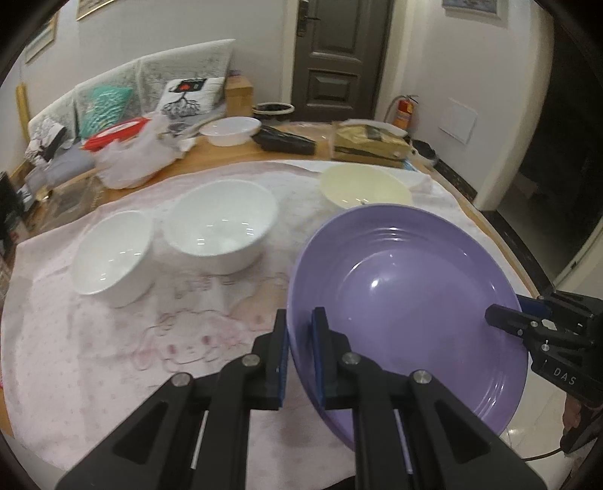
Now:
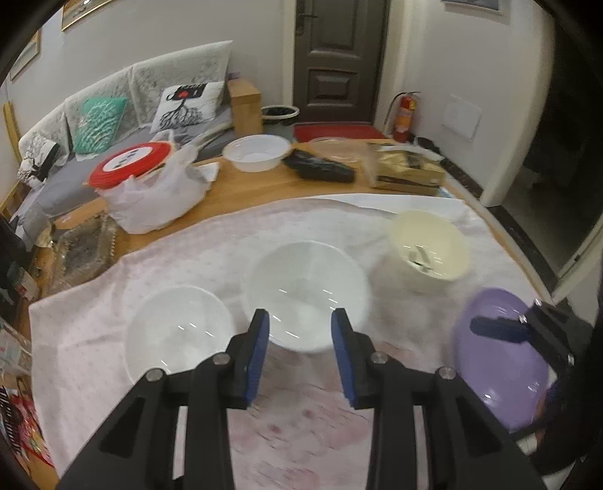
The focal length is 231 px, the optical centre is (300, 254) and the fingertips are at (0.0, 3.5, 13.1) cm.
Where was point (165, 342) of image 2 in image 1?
[108, 264]
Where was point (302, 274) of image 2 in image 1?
[226, 211]
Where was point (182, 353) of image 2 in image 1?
[117, 272]
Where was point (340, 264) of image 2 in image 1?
[259, 198]
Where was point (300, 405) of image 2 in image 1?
[201, 330]
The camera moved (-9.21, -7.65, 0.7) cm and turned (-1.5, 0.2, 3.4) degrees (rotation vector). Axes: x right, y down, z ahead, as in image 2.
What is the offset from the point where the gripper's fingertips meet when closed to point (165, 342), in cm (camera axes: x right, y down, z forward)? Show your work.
Same point in image 1: (108, 264)
Lens distortion: too large to triangulate
Depth by eye ≈ 20.8 cm
Right of the camera ≈ -14.8 cm
Down from the camera ≈ 9.5 cm
Offset = (right, down, depth) − fingertips = (-14.8, 9.5, 20.8) − (0.0, 3.5, 13.1) = (-14.8, 6.0, 7.7) cm
If I closed now, would that point be between the fingertips? no
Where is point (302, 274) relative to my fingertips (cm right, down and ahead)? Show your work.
Same point in image 1: (226, 211)
Lens distortion: small
Without the rotation = (226, 211) rotated by (1.5, -0.2, -3.4) degrees = (222, 209)
Shift in x = 222 − 302 = -80 px
Pixels from centre = 222 − 300 = -78 px
Depth = (focal length × move right − pixels from centre × move ahead) / shift = (231 × (-9.21) − (-78) × 0.7) / (-80) = (-2127.51 − (-54.6)) / (-80) = -2072.91 / (-80) = 25.9 cm
Right of the camera = (x − centre x) × depth / focal length = (302 − 300) × 25.9 / 231 = 0.2 cm
Down from the camera = (y − centre y) × depth / focal length = (274 − 254) × 25.9 / 231 = 2.2 cm
Offset = (right, down, depth) − fingertips = (0.2, 2.2, 25.9) − (0.0, 3.5, 13.1) = (0.2, -1.3, 12.8) cm
If I closed now, would that point be between the fingertips? no
